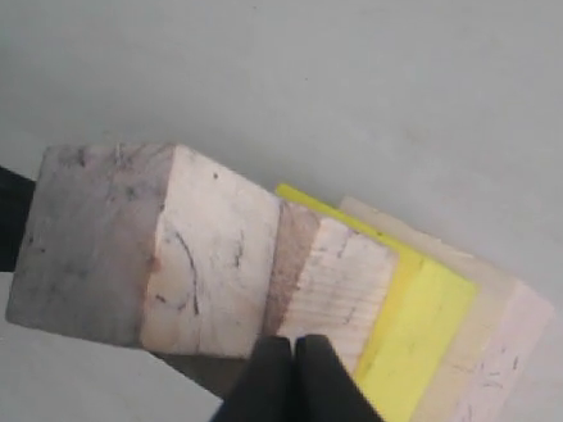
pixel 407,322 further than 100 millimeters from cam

Yep.

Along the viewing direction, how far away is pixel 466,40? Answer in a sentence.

Relative to the camera, pixel 466,40 sits at a depth of 347 millimeters.

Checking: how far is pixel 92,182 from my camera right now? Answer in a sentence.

The range from the camera to pixel 92,182 is 129 millimeters.

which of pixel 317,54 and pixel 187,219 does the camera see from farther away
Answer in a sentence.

When pixel 317,54 and pixel 187,219 are compared by camera distance, the farther is pixel 317,54.

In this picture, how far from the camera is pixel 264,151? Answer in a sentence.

From the lens, pixel 264,151 is about 400 millimeters away.

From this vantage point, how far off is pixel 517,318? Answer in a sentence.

In camera coordinates, pixel 517,318 has a depth of 245 millimeters.

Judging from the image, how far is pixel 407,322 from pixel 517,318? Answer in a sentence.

The distance of pixel 407,322 from pixel 517,318 is about 76 millimeters.

